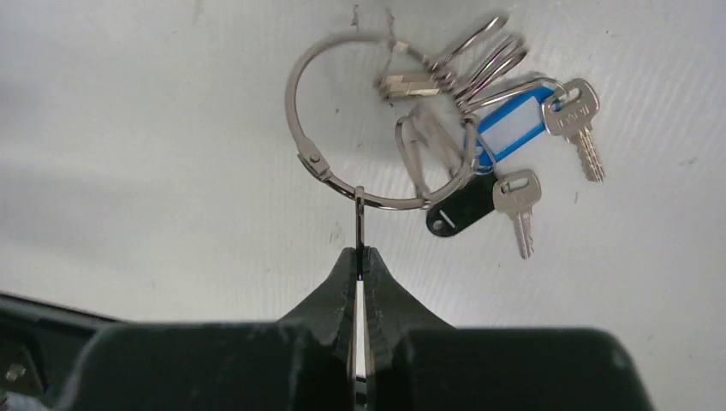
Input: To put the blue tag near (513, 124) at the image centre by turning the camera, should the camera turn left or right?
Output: right
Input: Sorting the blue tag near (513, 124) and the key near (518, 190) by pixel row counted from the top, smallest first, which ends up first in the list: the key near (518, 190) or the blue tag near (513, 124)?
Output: the blue tag
